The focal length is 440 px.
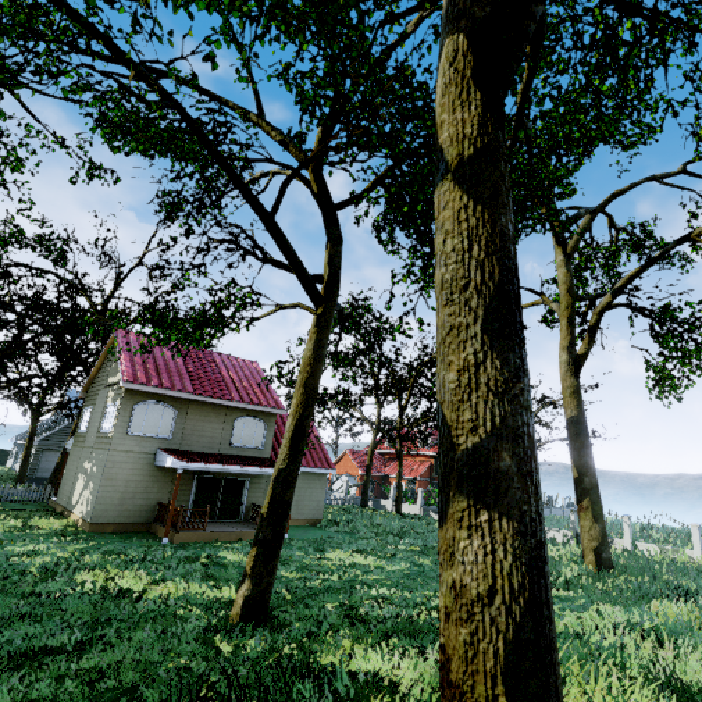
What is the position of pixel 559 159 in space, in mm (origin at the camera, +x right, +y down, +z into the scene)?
(10955, -10062, 22043)

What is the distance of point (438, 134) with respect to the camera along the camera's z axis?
439 centimetres

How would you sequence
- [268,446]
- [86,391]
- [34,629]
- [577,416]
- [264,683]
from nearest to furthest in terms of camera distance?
[264,683], [34,629], [577,416], [268,446], [86,391]

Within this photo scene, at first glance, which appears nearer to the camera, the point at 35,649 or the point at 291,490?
the point at 35,649

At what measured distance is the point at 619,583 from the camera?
1695 centimetres

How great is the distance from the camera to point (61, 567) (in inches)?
526

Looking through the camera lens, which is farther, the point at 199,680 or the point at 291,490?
the point at 291,490

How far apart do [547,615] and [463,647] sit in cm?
66

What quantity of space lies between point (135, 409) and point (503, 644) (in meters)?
21.4

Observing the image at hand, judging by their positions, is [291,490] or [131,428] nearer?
[291,490]

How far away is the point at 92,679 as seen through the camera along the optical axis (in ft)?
25.0

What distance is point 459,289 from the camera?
3826 mm

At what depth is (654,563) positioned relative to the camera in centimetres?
2020

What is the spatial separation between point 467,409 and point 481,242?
1.47 meters

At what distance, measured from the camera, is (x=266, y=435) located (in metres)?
25.6

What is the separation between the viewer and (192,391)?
896 inches

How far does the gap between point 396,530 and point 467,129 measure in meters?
25.3

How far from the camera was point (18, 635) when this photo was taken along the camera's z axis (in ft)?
29.5

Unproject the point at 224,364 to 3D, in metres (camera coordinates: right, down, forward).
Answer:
(-7.54, 0.77, 27.63)

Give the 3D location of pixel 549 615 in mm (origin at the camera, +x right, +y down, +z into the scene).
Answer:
(1485, 1950, 3306)

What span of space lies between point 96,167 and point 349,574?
1215 inches

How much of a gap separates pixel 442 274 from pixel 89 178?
114ft

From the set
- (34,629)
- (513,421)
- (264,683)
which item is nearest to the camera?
(513,421)
